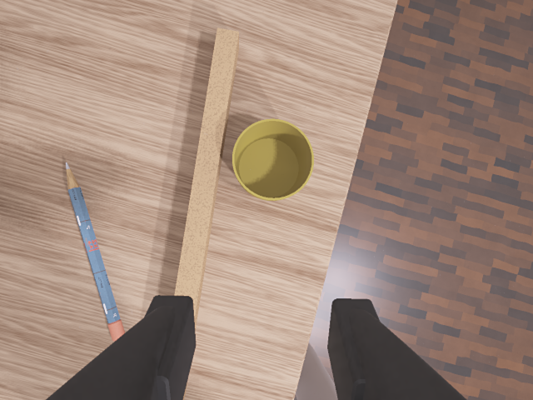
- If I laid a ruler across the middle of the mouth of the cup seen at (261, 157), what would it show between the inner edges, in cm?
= 5.1
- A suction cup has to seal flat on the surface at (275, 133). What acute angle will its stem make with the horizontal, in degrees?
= 7
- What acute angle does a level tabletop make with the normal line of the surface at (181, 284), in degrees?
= 90
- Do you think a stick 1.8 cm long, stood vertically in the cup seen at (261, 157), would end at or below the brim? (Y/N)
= Y.
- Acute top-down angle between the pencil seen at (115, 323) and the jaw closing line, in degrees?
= 71
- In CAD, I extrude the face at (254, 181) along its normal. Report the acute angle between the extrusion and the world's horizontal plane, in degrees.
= 90
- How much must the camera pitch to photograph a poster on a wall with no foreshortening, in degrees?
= 84
